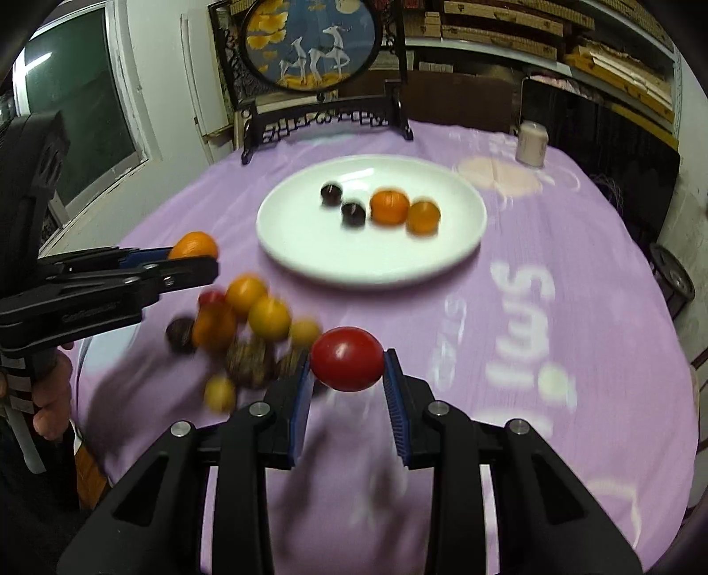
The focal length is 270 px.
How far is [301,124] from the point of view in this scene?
55.4 centimetres

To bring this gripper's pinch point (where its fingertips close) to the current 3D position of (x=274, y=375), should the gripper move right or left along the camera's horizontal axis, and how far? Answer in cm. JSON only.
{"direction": "left", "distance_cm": 5.5}

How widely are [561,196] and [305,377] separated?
47.5cm

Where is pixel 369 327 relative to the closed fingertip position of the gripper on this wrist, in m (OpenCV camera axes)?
(0.014, -0.006, 0.088)

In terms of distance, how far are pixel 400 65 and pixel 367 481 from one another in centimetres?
70.5

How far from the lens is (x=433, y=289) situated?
0.24 m

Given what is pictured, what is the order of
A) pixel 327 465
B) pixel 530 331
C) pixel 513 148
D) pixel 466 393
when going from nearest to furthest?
pixel 327 465 < pixel 466 393 < pixel 530 331 < pixel 513 148

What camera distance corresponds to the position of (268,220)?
0.951ft

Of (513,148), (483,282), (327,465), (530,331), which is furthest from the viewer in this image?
(513,148)

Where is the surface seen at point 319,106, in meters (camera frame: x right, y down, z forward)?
(-0.071, -0.417, 0.520)

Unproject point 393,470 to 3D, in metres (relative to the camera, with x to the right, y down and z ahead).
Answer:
(0.026, 0.112, 0.140)

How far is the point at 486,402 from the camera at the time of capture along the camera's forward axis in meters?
0.16

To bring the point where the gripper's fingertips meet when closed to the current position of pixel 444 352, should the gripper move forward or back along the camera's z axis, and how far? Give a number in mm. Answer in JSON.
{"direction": "forward", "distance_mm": 65}

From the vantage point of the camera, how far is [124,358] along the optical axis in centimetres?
20.3

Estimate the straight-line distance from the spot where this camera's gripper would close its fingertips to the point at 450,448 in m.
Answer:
0.08

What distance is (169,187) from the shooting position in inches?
44.21

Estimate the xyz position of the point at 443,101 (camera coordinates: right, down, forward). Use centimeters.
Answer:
(41.2, -82.8, 94.3)

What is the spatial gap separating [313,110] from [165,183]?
1.05 meters

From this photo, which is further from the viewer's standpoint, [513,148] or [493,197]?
[513,148]

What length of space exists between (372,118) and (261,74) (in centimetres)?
28.4

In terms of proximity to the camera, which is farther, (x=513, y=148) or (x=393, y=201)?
(x=513, y=148)

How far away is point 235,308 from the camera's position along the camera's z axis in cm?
21.8

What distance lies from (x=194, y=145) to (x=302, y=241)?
55.30 inches

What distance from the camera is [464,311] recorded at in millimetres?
218

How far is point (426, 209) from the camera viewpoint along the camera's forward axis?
0.858 feet

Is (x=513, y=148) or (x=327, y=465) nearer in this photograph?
(x=327, y=465)

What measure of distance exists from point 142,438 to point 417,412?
8.65 inches
